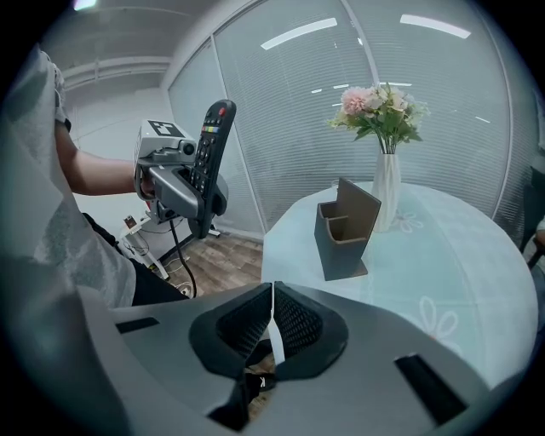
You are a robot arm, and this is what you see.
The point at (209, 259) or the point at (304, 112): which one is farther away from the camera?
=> the point at (209, 259)
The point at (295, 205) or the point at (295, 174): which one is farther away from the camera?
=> the point at (295, 174)
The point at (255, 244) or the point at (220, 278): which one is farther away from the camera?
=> the point at (255, 244)
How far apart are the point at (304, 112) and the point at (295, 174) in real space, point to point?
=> 0.46 m
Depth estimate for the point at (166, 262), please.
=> 1.63 m
